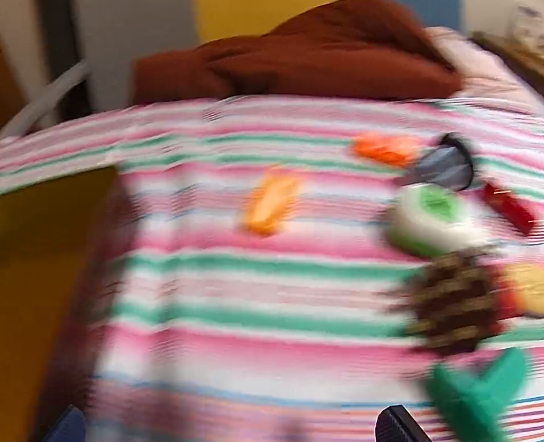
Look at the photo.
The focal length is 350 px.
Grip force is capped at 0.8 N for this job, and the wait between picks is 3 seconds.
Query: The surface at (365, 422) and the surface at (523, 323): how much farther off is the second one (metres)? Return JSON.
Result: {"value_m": 0.044}
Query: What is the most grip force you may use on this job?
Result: 0.8 N
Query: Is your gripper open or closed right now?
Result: It's open
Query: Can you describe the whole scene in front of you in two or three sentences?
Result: I see a striped cloth in white, pink and green with a scattering of small colourful objects, mostly towards the right. A brownish-gold tray or box with a dark edge is at the left, and a heap of reddish-brown fabric lies at the back. The picture is rather blurry.
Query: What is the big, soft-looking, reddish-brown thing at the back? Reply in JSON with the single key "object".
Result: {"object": "heap of fabric"}
